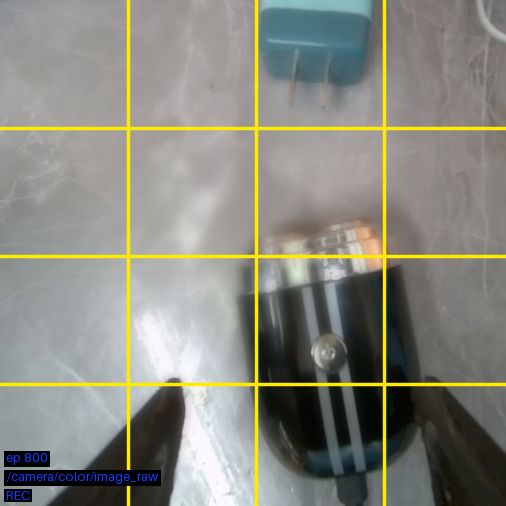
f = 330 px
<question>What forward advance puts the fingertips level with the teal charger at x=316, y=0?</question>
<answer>Approx. 3.0 inches.</answer>
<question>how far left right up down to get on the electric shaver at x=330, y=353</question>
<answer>0.3 inches right, 0.4 inches up.</answer>
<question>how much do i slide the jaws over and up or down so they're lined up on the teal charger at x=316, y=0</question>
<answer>0.2 inches right, 3.9 inches up.</answer>
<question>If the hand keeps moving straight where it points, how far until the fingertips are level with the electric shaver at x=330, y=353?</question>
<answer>Approx. 0.2 inches.</answer>
